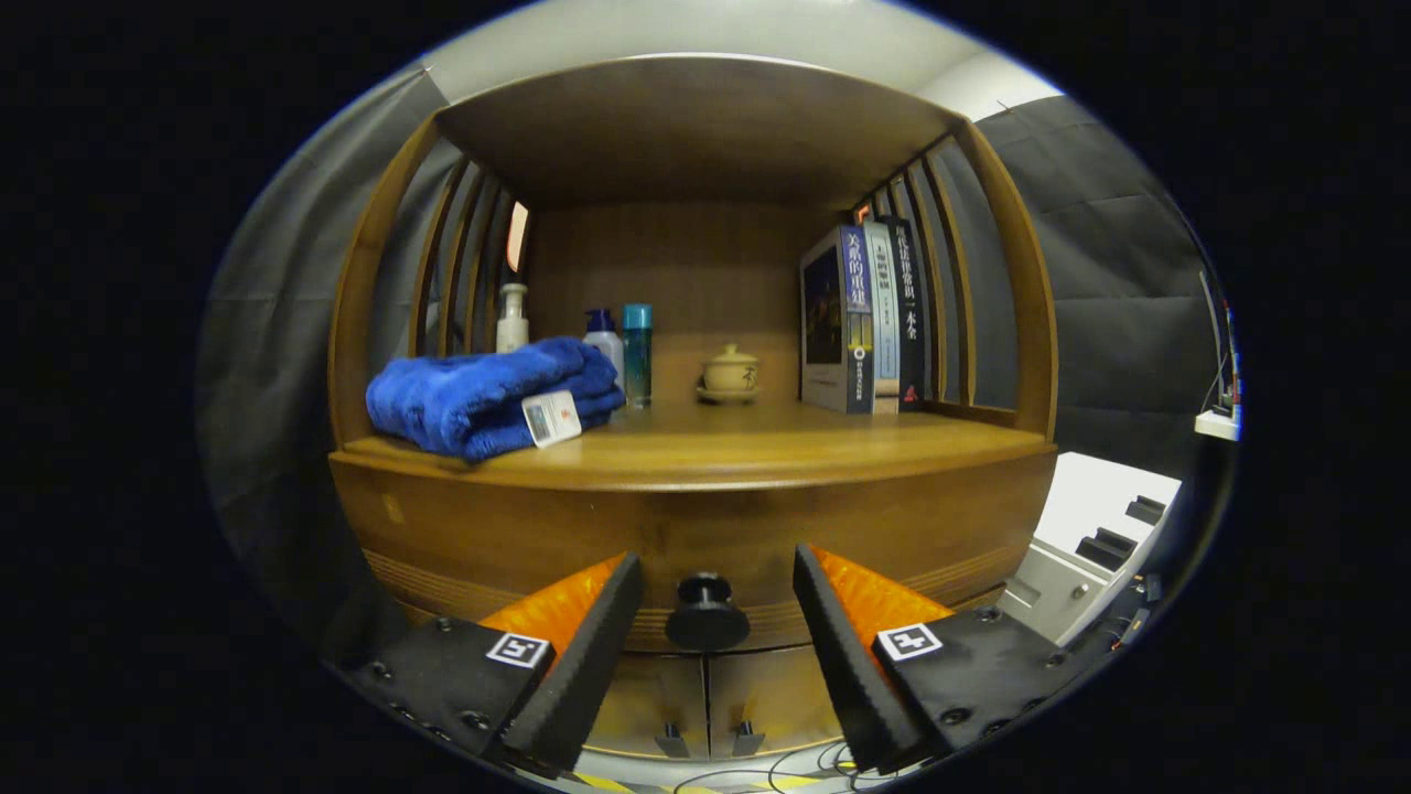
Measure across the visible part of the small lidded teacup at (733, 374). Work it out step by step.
True span ≈ 7.3 cm
Edge pixels: (701, 374), (757, 374)
Span in pixels = 757 - 701 = 56 px
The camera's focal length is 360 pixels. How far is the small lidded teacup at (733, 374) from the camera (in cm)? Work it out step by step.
Depth = focal length * true span / span in pixels = 360 * 7.3 / 56 = 46.9 cm
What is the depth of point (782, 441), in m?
0.239
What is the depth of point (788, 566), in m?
0.176
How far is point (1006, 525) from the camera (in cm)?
19.8
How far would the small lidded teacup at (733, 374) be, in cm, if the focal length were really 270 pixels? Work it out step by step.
Depth = focal length * true span / span in pixels = 270 * 7.3 / 56 = 35.2 cm
